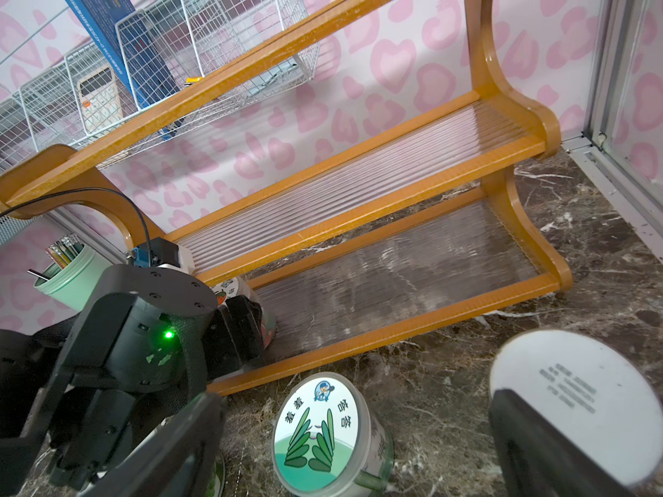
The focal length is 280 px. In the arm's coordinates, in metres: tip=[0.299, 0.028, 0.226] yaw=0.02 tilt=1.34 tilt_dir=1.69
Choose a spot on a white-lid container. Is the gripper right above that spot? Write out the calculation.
White-lid container: pixel (581, 396)
Going straight down, the gripper lands: below the picture
Gap right in the picture ≈ 0.101 m
Gap up in the picture ≈ 0.035 m
Picture right, in the arm's axes = (cos(yaw), sin(yaw)) = (cos(0.02), sin(0.02)) = (1.000, 0.020)
Picture up, in the arm's axes = (-sin(yaw), cos(yaw)) = (-0.020, 1.000)
Move = gap right × picture right + gap up × picture up = 0.101 × (1.000, 0.020) + 0.035 × (-0.020, 1.000) = (0.100, 0.037) m
Target = tip + move = (0.299, 0.028) + (0.100, 0.037) = (0.399, 0.065) m
Length of the move = √(0.100² + 0.037²) = 0.107 m
Lined up (within 0.02 m)? 0.107 ≥ 0.02, so no
